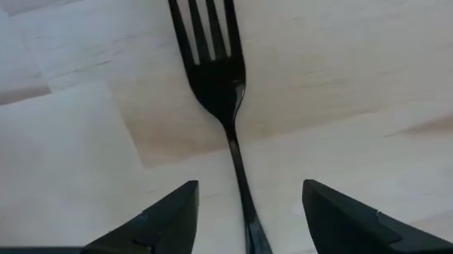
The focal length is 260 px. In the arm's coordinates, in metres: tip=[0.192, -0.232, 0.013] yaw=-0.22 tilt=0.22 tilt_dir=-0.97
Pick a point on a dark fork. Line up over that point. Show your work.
Dark fork: at (216, 76)
Spot straight below the gripper: (241, 160)
Offset right in the image ≈ -0.012 m
Offset up in the image ≈ 0.043 m
Image right, in the arm's axes = (cos(yaw), sin(yaw)) = (cos(-0.22), sin(-0.22)) = (0.976, -0.218)
Image up, in the arm's axes = (-sin(yaw), cos(yaw)) = (0.218, 0.976)
Move = offset right × image right + offset up × image up = -0.012 × (0.976, -0.218) + 0.043 × (0.218, 0.976) = (-0.002, 0.045) m
New position = tip + move = (0.192, -0.232) + (-0.002, 0.045) = (0.190, -0.187) m
Distance to move = √((-0.002)² + 0.045²) = 0.045 m
Lined up already (within 0.02 m)? 0.045 ≥ 0.02, so no
